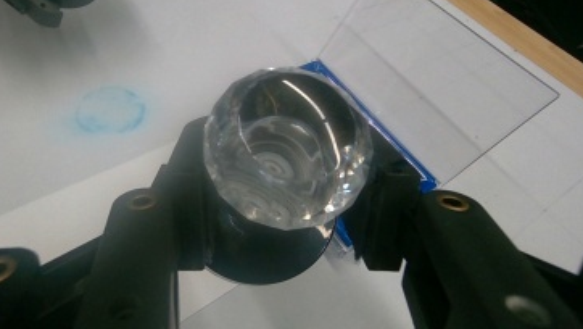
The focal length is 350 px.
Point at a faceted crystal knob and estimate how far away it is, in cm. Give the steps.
Pixel: (287, 142)
Edge pixels: (203, 148), (371, 148)
Size in pixels = 371 - 203 = 168 px
Real size ≈ 4.2 cm
Distance from the camera = focal length × real size / size in pixels = 350 × 4.2 / 168 = 8.8 cm
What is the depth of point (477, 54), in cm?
20.9
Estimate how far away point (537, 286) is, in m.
0.052
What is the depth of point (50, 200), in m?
0.211
